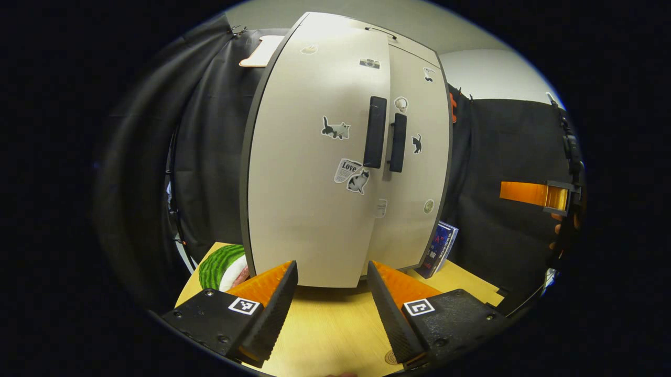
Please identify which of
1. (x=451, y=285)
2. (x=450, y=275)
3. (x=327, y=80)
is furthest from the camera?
(x=450, y=275)

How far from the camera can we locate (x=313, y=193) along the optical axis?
27.7 centimetres

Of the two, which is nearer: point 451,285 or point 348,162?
point 348,162

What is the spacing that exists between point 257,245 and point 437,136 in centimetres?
47.9

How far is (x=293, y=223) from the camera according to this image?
289 millimetres

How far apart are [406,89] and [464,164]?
777mm

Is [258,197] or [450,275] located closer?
[258,197]

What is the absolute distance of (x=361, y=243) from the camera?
300mm

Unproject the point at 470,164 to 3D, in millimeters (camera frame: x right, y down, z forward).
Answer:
(783, -178, 723)

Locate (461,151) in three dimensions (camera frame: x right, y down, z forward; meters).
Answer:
(0.726, -0.258, 0.735)

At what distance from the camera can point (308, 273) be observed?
312mm

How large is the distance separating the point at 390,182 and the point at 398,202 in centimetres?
5.3

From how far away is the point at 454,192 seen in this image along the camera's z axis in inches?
30.87

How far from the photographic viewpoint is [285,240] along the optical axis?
0.296m

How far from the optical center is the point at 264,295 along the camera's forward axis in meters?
0.082

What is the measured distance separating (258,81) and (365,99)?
582 millimetres

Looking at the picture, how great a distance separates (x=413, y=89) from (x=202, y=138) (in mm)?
745

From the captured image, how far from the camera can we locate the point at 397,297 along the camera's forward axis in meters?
0.083

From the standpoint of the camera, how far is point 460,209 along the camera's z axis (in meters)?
0.775

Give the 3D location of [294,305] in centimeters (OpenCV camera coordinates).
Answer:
(-11.3, 36.4, 35.7)

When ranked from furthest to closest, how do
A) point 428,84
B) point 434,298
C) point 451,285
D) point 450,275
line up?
point 450,275 > point 451,285 > point 428,84 > point 434,298

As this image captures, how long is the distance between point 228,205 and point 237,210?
1.84 inches

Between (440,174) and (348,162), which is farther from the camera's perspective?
(440,174)
